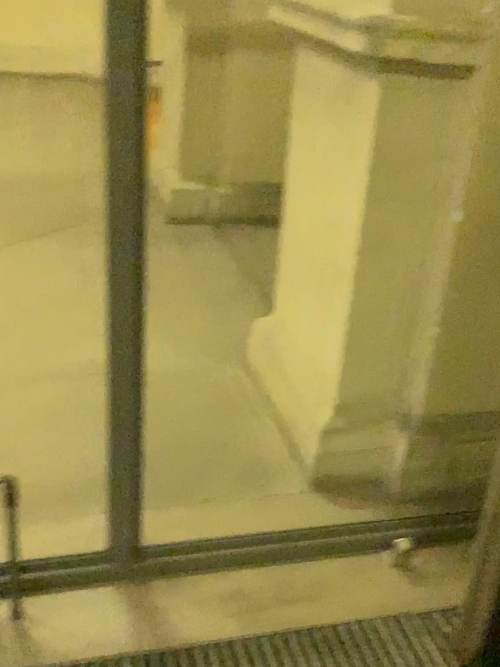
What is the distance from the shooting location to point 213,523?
7.81 feet

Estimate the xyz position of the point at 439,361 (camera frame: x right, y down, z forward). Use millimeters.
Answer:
(556, 82, 2483)

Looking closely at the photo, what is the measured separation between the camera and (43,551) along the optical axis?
2.23 metres

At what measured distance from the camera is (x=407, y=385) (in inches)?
101

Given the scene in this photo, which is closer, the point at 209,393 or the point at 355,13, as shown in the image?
the point at 355,13

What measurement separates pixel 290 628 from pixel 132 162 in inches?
44.5

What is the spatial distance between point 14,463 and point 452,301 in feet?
4.52

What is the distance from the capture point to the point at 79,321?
139 inches

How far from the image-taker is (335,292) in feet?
8.32

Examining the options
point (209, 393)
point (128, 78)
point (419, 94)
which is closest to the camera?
point (128, 78)

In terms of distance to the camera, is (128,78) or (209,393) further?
(209,393)

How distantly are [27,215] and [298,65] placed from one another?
2.31m

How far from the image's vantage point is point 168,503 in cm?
246

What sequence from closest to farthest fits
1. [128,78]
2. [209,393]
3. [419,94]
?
[128,78]
[419,94]
[209,393]

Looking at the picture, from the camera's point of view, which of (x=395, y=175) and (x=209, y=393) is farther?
(x=209, y=393)

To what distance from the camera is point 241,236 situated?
4.76 metres

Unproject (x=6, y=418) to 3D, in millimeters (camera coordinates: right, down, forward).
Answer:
(-792, 278, 2833)

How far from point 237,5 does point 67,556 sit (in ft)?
10.6

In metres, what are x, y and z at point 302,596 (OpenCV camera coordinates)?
(0.13, 0.67, 2.14)

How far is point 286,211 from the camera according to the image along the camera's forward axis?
2965 mm

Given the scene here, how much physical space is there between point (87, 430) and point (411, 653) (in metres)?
1.29

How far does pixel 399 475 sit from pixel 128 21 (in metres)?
1.51

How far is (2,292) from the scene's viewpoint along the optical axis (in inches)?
149
